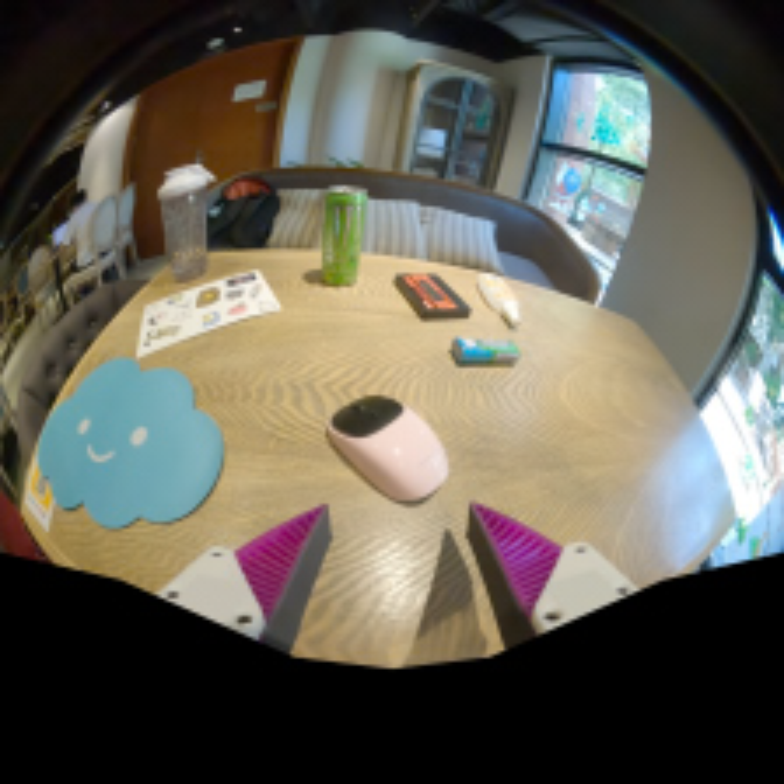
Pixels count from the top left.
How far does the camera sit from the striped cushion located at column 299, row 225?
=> 1.089 m.
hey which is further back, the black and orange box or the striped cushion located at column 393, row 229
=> The striped cushion.
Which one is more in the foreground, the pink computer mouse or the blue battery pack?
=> The pink computer mouse.
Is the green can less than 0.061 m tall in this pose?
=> No.
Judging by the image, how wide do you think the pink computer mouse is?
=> 0.058 m.
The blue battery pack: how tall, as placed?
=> 0.022 m.
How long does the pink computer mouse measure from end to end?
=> 0.093 m.
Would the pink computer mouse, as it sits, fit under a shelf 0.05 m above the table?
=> Yes.
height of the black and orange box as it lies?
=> 0.017 m.
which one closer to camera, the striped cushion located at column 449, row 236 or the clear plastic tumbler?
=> The clear plastic tumbler.
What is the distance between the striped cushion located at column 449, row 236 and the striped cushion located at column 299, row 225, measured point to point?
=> 0.617 m.
